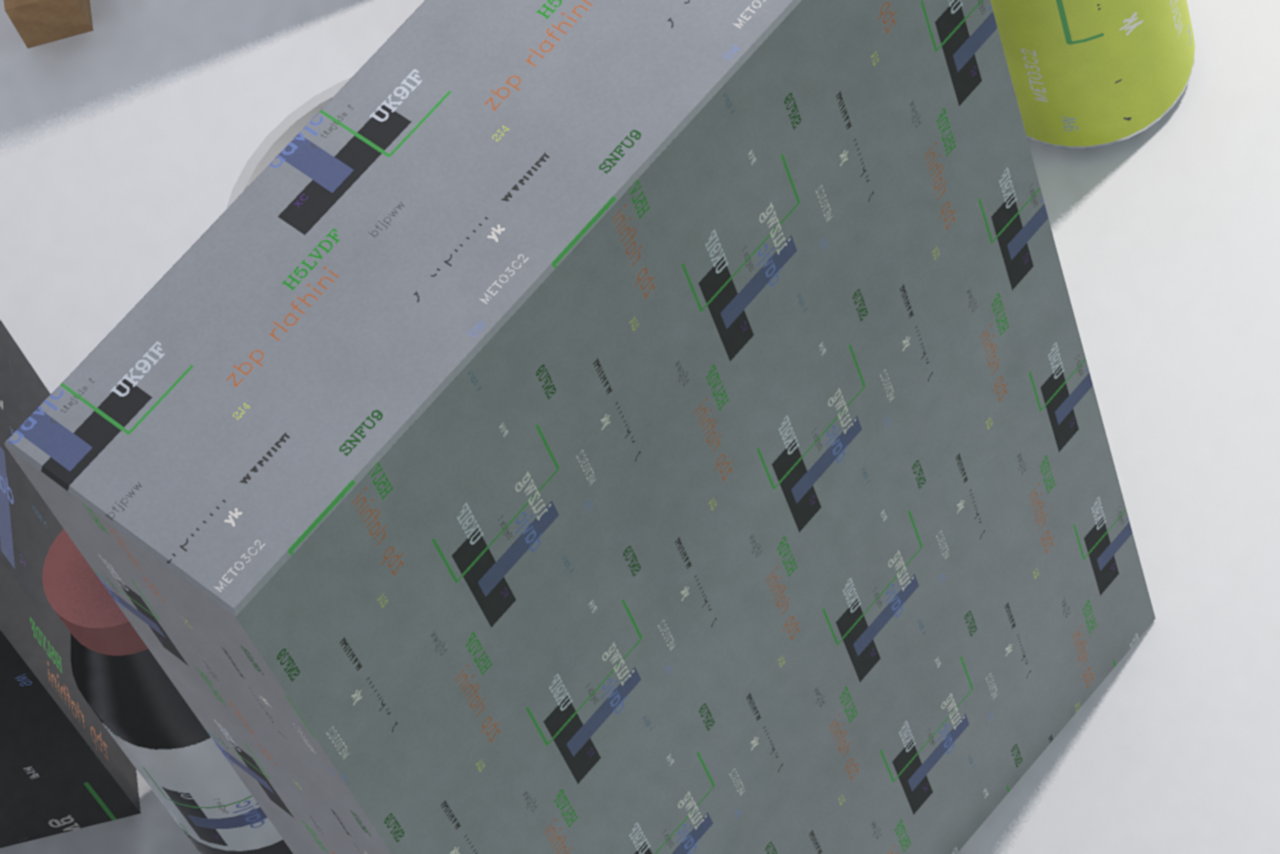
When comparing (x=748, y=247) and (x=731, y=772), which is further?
(x=731, y=772)

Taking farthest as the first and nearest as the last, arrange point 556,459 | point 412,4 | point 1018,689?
point 412,4
point 1018,689
point 556,459

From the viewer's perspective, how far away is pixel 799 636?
86.5cm

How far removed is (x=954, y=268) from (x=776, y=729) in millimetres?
106

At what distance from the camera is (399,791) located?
2.544 ft

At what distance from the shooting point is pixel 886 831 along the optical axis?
3.103 feet

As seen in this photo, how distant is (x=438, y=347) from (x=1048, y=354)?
7.91 inches

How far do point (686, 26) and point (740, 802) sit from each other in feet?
0.662

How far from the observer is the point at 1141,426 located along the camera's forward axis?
1027 mm

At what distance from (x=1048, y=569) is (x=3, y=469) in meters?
0.238

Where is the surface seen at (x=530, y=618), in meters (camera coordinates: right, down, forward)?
(-0.020, 0.034, 0.779)

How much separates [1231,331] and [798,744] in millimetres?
200

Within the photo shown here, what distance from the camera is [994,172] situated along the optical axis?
82.7cm

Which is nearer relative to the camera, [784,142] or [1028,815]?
[784,142]

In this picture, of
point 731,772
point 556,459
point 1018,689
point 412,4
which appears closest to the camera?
point 556,459

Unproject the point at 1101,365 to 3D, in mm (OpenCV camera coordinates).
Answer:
(110, -15, 1037)

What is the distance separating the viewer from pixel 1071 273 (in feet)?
3.450

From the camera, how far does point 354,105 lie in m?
0.750

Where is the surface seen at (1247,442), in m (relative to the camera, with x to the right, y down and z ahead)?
(0.142, 0.004, 1.018)

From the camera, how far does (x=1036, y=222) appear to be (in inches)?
33.51

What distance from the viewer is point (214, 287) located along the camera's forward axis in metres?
0.738

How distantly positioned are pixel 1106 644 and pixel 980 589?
0.076 meters
